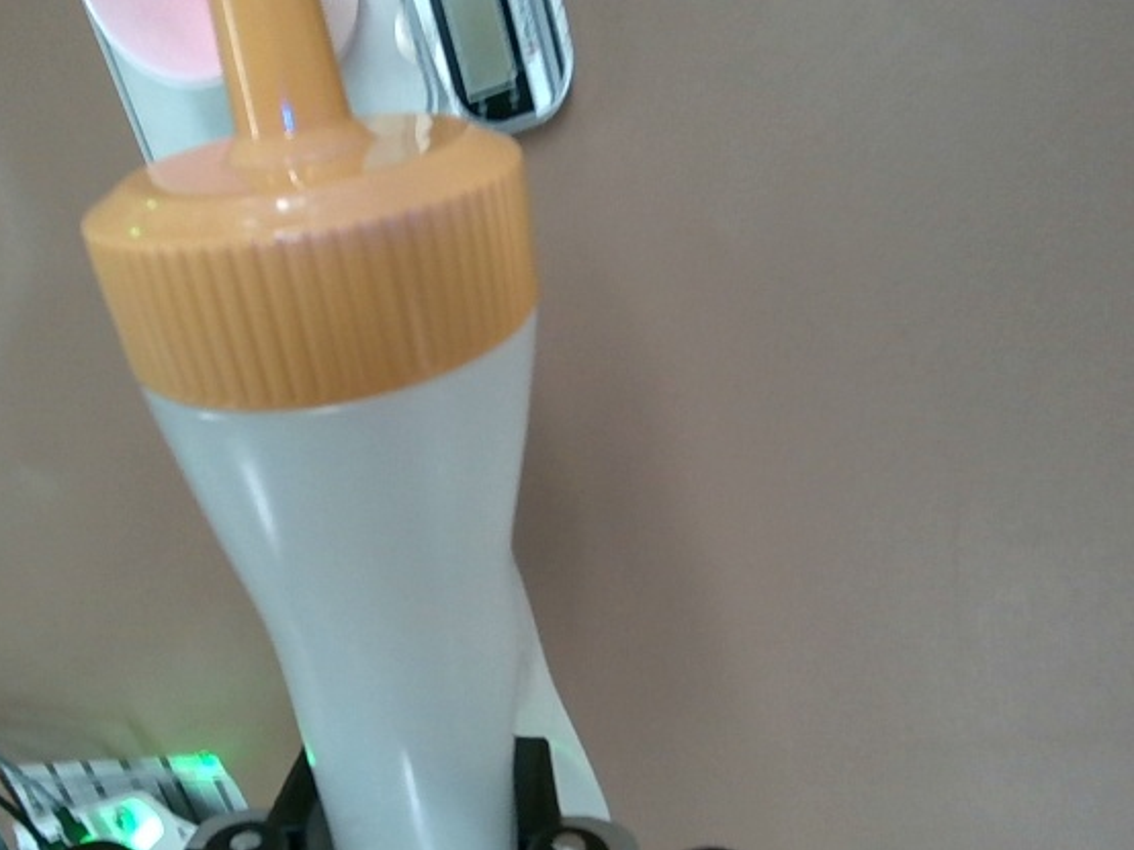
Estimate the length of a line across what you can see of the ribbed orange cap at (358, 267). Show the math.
Physical size: about 4.3 cm
Opposite edges: (173, 158), (492, 346)
Size in pixels = sqrt((492 - 173)^2 + (346 - 158)^2) = 370 px
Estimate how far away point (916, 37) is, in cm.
30.4
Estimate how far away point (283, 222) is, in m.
0.078
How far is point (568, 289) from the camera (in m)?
0.377
